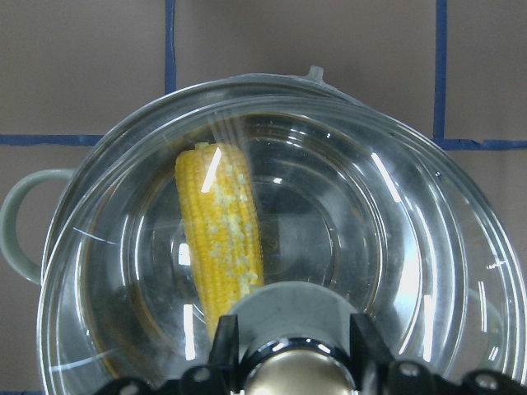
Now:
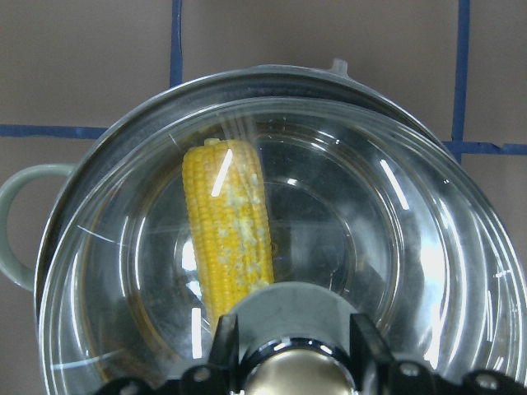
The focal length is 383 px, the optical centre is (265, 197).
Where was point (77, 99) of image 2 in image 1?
[79, 109]
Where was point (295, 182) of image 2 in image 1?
[281, 181]
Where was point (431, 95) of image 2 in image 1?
[411, 95]
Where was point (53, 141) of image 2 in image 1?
[58, 149]
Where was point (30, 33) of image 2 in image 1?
[34, 49]
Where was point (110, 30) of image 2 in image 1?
[108, 44]
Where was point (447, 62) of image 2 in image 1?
[426, 64]
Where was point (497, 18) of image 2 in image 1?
[473, 21]
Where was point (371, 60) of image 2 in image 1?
[354, 65]
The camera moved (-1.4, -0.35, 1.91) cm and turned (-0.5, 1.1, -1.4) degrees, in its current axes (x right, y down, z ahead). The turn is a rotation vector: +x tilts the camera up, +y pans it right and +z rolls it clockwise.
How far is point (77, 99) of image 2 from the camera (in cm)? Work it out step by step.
In image 1: (79, 109)
Lens distortion: small
Without the rotation = (79, 109) rotated by (0.5, -1.1, 1.4) degrees = (72, 100)
Parallax in x = 72 - 77 = -5 px, too small to triangulate
Depth ≈ 31.7 cm
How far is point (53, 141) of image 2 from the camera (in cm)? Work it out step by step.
In image 1: (58, 149)
Lens distortion: small
Without the rotation = (58, 149) rotated by (0.5, -1.1, 1.4) degrees = (49, 140)
Parallax in x = 49 - 53 = -4 px, too small to triangulate
Depth ≈ 31.8 cm
